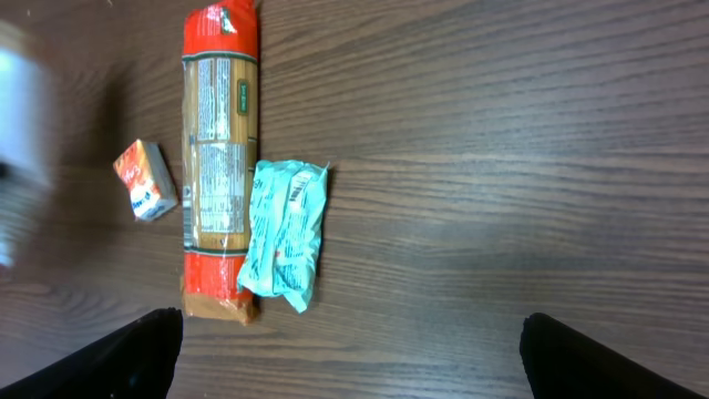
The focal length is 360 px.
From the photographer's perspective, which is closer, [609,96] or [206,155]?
[609,96]

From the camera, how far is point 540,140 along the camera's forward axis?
10.13 inches

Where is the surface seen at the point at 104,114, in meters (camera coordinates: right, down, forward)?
(-0.307, -0.104, 0.443)

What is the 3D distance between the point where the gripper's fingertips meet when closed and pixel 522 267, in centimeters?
20.8

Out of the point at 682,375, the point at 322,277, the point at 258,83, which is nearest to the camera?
the point at 682,375

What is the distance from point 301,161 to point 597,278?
0.814 ft

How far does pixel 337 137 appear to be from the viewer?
12.57 inches

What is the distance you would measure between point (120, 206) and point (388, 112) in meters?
0.344

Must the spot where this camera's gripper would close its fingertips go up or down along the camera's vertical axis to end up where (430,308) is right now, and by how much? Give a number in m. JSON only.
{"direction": "down", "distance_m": 0.053}

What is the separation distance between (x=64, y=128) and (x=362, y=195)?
435mm

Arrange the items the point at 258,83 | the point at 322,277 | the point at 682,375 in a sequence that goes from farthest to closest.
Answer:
the point at 258,83 → the point at 322,277 → the point at 682,375

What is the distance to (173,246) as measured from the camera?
1.294 feet

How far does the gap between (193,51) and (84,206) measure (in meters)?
0.273

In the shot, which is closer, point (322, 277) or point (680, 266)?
point (680, 266)

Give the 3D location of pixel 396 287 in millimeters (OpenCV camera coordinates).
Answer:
(37, 74, 297)

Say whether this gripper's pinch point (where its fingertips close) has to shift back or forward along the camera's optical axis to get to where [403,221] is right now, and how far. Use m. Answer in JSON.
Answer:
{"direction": "forward", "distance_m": 0.200}

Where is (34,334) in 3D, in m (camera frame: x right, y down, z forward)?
(-0.438, 0.188, 0.493)

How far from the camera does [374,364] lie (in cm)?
30.3

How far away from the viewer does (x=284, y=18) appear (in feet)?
1.126

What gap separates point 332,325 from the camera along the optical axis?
31.8 cm

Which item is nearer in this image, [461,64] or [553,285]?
[553,285]

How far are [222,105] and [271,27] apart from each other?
9.5 cm

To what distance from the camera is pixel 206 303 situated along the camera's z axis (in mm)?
335

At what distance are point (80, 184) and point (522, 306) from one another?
52.3cm

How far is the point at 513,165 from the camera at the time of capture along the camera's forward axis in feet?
0.865

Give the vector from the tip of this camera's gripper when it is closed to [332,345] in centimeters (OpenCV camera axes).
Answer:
(-1.6, 9.6, 22.3)

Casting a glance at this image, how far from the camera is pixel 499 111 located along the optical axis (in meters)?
0.268
